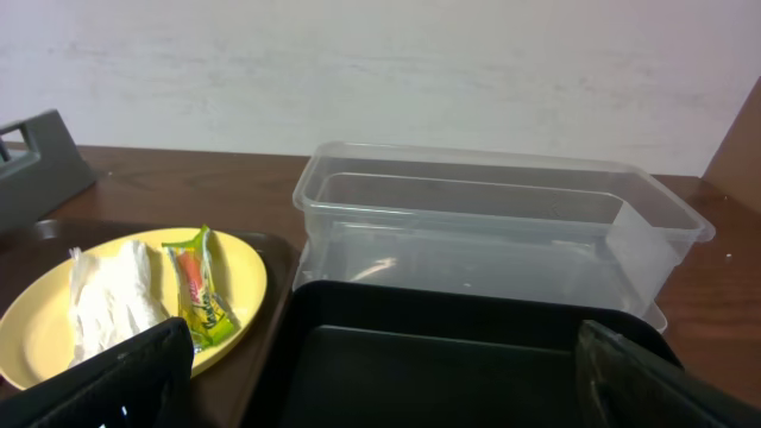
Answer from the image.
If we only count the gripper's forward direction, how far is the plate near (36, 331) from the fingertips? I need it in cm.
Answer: 14.8 centimeters
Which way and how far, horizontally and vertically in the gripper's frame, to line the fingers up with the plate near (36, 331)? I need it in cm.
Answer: left by 25.4 centimeters / down by 12.7 centimeters
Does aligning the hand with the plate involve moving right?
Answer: no
